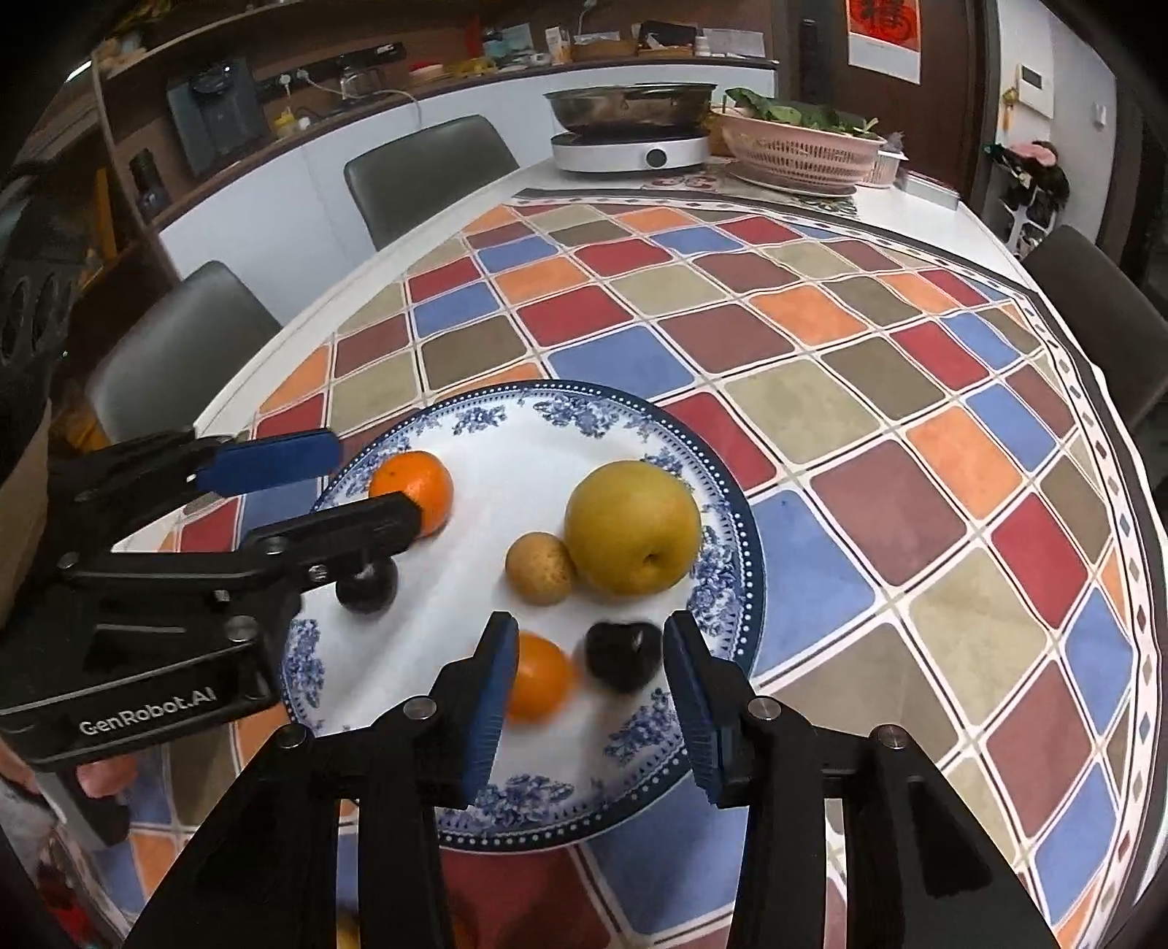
the tan round fruit at (541, 571) / the basket at (785, 152) distance (cm): 56.3
the tan round fruit at (541, 571) width (real) (cm): 2.5
farther item, the plate at (517, 446) vs the tan round fruit at (541, 571): plate
lens-to-basket at (785, 152) distance (cm): 38.5
